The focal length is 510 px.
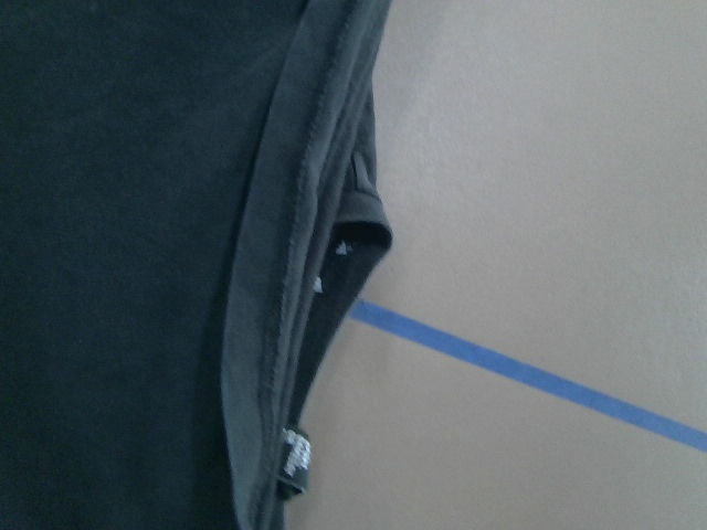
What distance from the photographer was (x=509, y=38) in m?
0.29

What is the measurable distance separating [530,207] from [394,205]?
0.260 feet

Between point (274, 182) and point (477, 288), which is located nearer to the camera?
point (274, 182)

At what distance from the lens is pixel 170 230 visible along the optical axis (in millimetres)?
211

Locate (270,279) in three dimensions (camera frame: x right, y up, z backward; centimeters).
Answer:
(-3.6, -0.7, -21.5)

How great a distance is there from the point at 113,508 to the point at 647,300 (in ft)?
0.93

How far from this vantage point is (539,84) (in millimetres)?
292

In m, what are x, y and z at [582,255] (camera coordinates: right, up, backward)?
(0.125, 0.004, -0.281)

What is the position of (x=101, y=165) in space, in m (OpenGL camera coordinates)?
(-0.103, 0.040, -0.207)

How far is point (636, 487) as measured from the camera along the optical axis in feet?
0.88

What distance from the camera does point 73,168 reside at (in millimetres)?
204

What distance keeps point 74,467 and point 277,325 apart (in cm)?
9.0

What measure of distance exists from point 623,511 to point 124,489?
0.24 metres

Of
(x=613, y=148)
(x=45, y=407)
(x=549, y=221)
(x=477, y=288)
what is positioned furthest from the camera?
(x=613, y=148)

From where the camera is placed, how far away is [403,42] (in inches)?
10.57

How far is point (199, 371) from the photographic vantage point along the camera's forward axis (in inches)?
8.04

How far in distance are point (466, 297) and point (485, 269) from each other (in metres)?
0.02

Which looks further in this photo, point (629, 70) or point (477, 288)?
point (629, 70)

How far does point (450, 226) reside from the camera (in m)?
0.26

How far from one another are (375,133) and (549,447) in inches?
7.06

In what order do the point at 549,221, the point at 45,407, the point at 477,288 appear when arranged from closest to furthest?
1. the point at 45,407
2. the point at 477,288
3. the point at 549,221

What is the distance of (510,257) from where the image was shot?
0.875ft

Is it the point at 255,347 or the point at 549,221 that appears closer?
the point at 255,347
